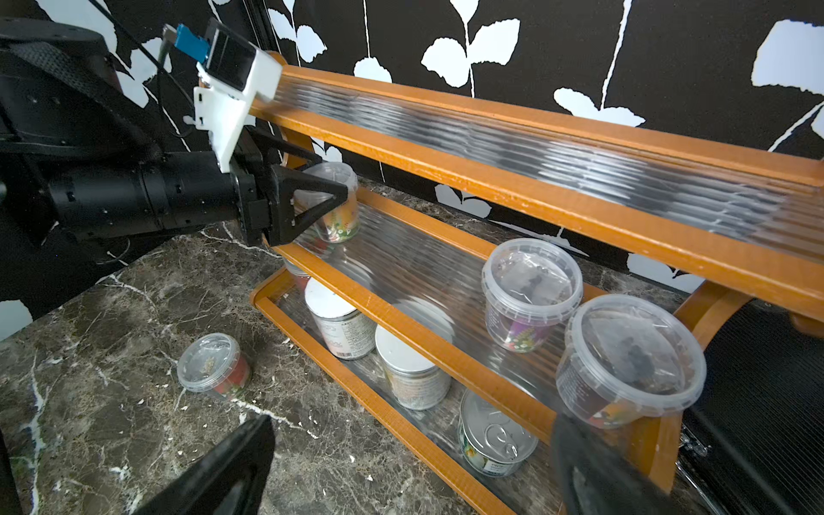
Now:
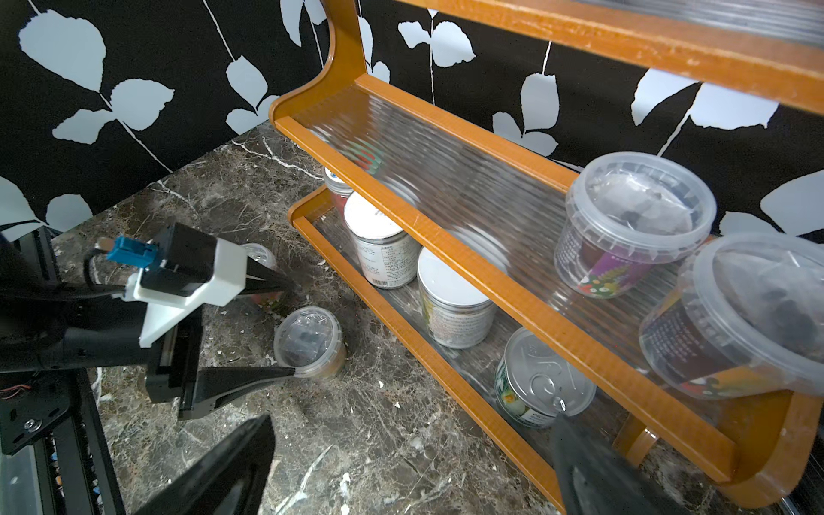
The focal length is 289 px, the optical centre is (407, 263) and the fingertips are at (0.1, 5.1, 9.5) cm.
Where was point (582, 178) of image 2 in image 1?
[490, 260]
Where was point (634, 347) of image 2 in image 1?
[553, 391]
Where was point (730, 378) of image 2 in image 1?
[613, 411]
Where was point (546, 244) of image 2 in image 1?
[479, 308]
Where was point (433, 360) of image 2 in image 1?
[400, 425]
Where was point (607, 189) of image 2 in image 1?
[510, 268]
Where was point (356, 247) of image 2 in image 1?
[319, 324]
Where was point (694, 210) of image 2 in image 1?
[571, 279]
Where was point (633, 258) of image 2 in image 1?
[532, 324]
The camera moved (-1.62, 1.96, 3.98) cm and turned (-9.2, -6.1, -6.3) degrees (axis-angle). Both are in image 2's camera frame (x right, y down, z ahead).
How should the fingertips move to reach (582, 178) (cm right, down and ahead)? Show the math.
Match in image 1: (490, 260)
Lens distortion: small
Corrected for the turn = (490, 260) rotated by (9.2, 6.1, 6.3) degrees = (528, 224)
Disparity in x = 528 - 582 = -54 px
Pixels from centre = 528 - 407 = 121 px
Depth = (focal length · move right - pixels from centre · move ahead) / disparity = (289 · (-1.62) - 121 · 3.98) / (-54) = (-468.18 - 481.58) / (-54) = -949.76 / (-54) = 17.6 cm
Right of the camera ≈ 10.7 cm
Down from the camera ≈ -4.9 cm
From the fingertips = (right, down, depth) - fingertips = (10.7, -4.9, 17.6) - (0.1, 5.1, 9.5) = (10.6, -10.0, 8.1) cm
Would closing now pinch that exact spot? no
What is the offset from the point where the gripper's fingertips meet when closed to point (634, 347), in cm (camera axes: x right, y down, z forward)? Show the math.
Match in image 1: (553, 391)
Lens distortion: small
Corrected for the turn = (553, 391) rotated by (9.2, 6.1, 6.3) degrees = (571, 361)
Disparity in x = 571 - 634 = -63 px
Pixels from centre = 571 - 407 = 164 px
Depth = (focal length · move right - pixels from centre · move ahead) / disparity = (289 · (-1.62) - 164 · 3.98) / (-63) = (-468.18 - 652.72) / (-63) = -1120.9 / (-63) = 17.8 cm
Right of the camera ≈ 14.0 cm
Down from the camera ≈ 4.8 cm
From the fingertips = (right, down, depth) - fingertips = (14.0, 4.8, 17.8) - (0.1, 5.1, 9.5) = (13.9, -0.3, 8.3) cm
Would closing now pinch that exact spot? no
